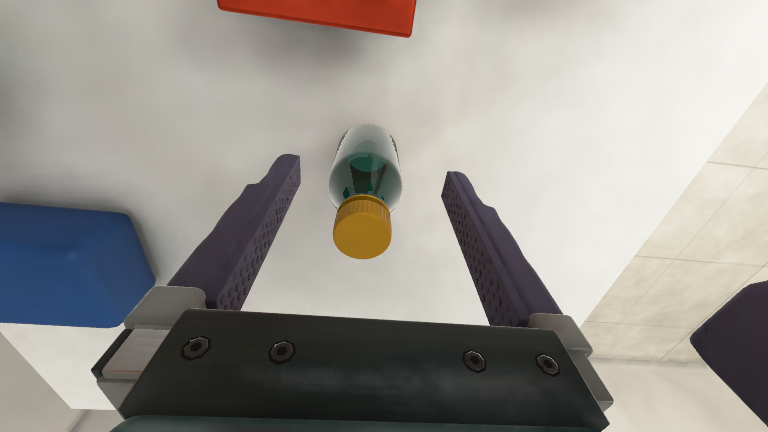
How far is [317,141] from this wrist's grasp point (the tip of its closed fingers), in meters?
0.082

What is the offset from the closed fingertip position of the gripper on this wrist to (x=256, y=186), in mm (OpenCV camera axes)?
(-48, 10, -43)

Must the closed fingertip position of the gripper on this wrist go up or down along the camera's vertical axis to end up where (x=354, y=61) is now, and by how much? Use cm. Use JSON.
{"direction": "up", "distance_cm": 8.1}

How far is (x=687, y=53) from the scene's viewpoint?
0.199 meters

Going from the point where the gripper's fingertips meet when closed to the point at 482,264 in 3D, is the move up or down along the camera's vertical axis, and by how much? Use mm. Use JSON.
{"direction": "down", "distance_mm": 40}

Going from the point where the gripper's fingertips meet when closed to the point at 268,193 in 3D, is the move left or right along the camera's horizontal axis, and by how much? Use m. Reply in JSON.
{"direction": "left", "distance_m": 0.042}

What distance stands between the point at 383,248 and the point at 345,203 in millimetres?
29

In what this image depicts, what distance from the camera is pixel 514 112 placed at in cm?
21.8

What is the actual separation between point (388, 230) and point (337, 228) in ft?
0.077

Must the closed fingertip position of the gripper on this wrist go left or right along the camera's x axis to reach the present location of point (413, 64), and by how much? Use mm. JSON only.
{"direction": "right", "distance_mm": 26}

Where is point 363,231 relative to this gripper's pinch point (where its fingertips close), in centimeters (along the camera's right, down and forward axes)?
(-0.4, 2.9, -3.1)

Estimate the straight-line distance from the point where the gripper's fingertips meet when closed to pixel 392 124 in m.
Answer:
0.072

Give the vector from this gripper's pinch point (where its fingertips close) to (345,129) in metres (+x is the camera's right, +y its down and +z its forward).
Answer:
(-0.023, -0.043, 0.055)

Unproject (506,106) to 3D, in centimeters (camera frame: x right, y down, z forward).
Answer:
(9.0, -8.0, 21.5)

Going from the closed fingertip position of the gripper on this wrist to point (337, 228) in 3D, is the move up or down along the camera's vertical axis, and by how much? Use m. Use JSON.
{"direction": "down", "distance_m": 0.028}

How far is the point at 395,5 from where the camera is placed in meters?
0.134

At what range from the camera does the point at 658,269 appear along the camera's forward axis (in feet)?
4.951

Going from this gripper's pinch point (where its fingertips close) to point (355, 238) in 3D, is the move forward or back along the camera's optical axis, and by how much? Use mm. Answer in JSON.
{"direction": "back", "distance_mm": 29}

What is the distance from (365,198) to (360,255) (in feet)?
0.092

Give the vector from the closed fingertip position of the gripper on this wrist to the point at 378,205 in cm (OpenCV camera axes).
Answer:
(0.3, 1.7, -2.5)
